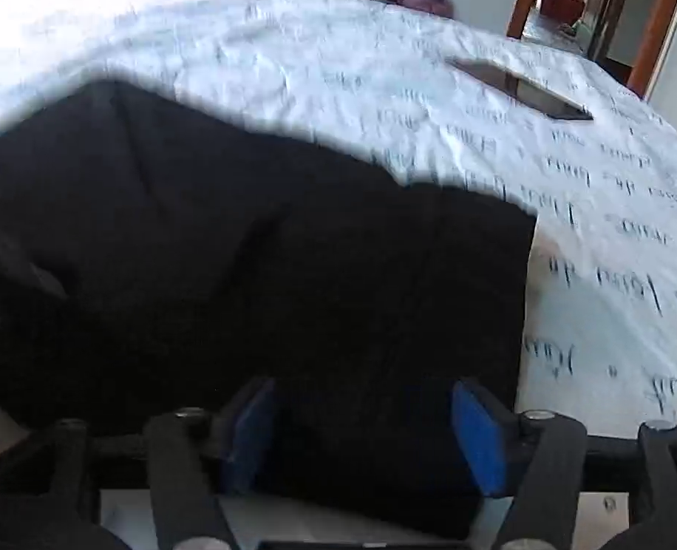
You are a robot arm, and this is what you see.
In camera coordinates, point 578,145 has a depth of 18 inches.
In camera coordinates, point 49,9 has a depth of 24 inches.
In camera coordinates, point 18,460 has a depth of 3 inches.
In camera coordinates, point 578,247 has a depth of 12 inches.
In camera coordinates, point 560,442 has a depth of 3 inches.
In camera coordinates, point 590,4 has a depth of 132 inches.
distance from point 451,514 to point 590,4 is roughly 166 inches
Seen from the camera, point 451,514 lies at a depth of 6 inches.
